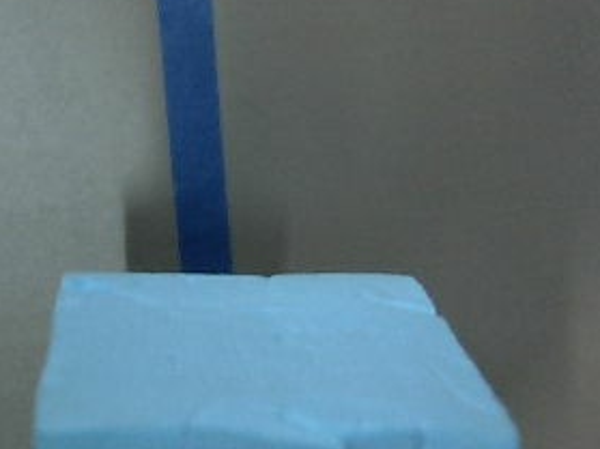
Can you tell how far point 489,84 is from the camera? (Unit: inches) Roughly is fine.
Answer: Around 7 inches.
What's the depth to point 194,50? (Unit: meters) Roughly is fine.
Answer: Looks like 0.18 meters.
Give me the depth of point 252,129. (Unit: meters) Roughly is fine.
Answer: The camera is 0.19 meters from point 252,129.
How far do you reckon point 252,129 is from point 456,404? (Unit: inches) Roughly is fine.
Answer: Around 3 inches.
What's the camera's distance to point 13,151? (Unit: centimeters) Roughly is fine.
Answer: Estimated at 19 centimeters.
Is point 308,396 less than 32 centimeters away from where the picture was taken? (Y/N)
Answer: Y.
